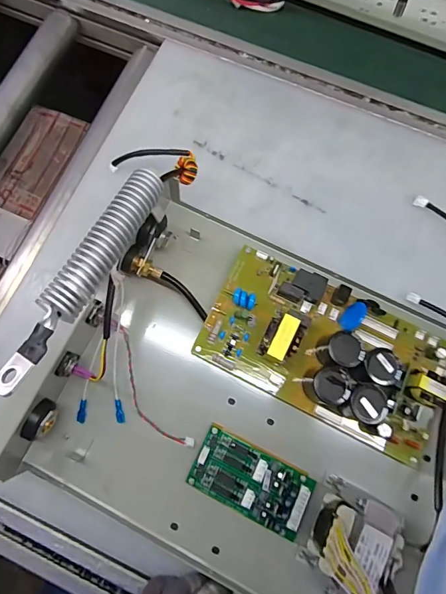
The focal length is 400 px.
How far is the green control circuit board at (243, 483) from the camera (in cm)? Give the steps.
Edges: (198, 452), (306, 511)
Physical size ≈ 12.3 cm
Size in the image = √((306 − 198)² + (511 − 452)²) = 123 px
Depth = focal length × physical size ÷ size in the image = 400 × 12.3 ÷ 123 = 40.0 cm
